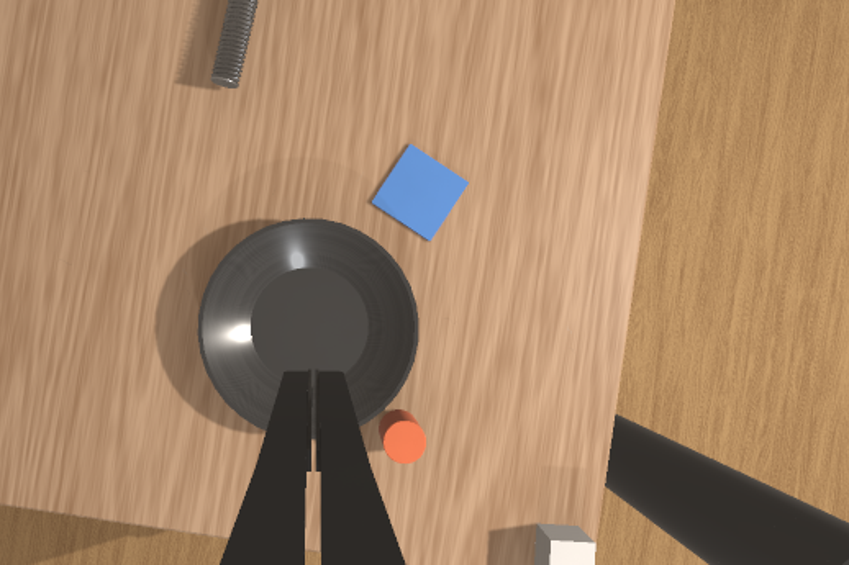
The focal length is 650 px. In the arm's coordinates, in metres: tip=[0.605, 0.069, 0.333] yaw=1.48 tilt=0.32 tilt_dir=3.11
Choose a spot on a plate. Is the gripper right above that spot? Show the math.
Plate: pixel (307, 318)
Spot straight below the gripper: (322, 311)
Gap right in the picture: about -0.011 m
Gap up in the picture: about -0.005 m
Picture right, in the arm's axes = (cos(yaw), sin(yaw)) = (cos(1.48), sin(1.48)) = (0.091, 0.996)
Picture up, in the arm's axes = (-sin(yaw), cos(yaw)) = (-0.996, 0.091)
Move = gap right * picture right + gap up * picture up = -0.011 * (0.091, 0.996) + (-0.005) * (-0.996, 0.091) = (0.004, -0.011) m
New position = tip + move = (0.605, 0.069) + (0.004, -0.011) = (0.609, 0.058) m
Distance to move = sqrt(0.004^2 + (-0.011)^2) = 0.012 m
Lined up (within 0.02 m)? 0.012 < 0.02, so yes
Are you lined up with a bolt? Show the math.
Bolt: pixel (236, 30)
Spot straight below the gripper: (322, 311)
Gap right in the picture: about -0.058 m
Gap up in the picture: about 0.187 m
Picture right, in the arm's axes = (cos(yaw), sin(yaw)) = (cos(1.48), sin(1.48)) = (0.091, 0.996)
Picture up, in the arm's axes = (-sin(yaw), cos(yaw)) = (-0.996, 0.091)
Move = gap right * picture right + gap up * picture up = -0.058 * (0.091, 0.996) + 0.187 * (-0.996, 0.091) = (-0.192, -0.041) m
New position = tip + move = (0.605, 0.069) + (-0.192, -0.041) = (0.413, 0.028) m
Distance to move = sqrt((-0.192)^2 + (-0.041)^2) = 0.196 m
Lined up (within 0.02 m)? 0.196 >= 0.02, so no
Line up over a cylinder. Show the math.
Cylinder: pixel (402, 436)
Spot straight below the gripper: (322, 311)
Gap right in the picture: about 0.051 m
Gap up in the picture: about -0.078 m
Picture right, in the arm's axes = (cos(yaw), sin(yaw)) = (cos(1.48), sin(1.48)) = (0.091, 0.996)
Picture up, in the arm's axes = (-sin(yaw), cos(yaw)) = (-0.996, 0.091)
Move = gap right * picture right + gap up * picture up = 0.051 * (0.091, 0.996) + (-0.078) * (-0.996, 0.091) = (0.082, 0.044) m
New position = tip + move = (0.605, 0.069) + (0.082, 0.044) = (0.687, 0.113) m
Distance to move = sqrt(0.082^2 + 0.044^2) = 0.093 m
Lined up before the move (within 0.02 m)? 0.093 >= 0.02, so no
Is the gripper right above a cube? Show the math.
Cube: pixel (562, 546)
Spot straight below the gripper: (322, 311)
Gap right in the picture: about 0.157 m
Gap up in the picture: about -0.150 m
Picture right, in the arm's axes = (cos(yaw), sin(yaw)) = (cos(1.48), sin(1.48)) = (0.091, 0.996)
Picture up, in the arm's axes = (-sin(yaw), cos(yaw)) = (-0.996, 0.091)
Move = gap right * picture right + gap up * picture up = 0.157 * (0.091, 0.996) + (-0.150) * (-0.996, 0.091) = (0.164, 0.143) m
New position = tip + move = (0.605, 0.069) + (0.164, 0.143) = (0.769, 0.212) m
Distance to move = sqrt(0.164^2 + 0.143^2) = 0.218 m
Lined up (within 0.02 m)? 0.218 >= 0.02, so no
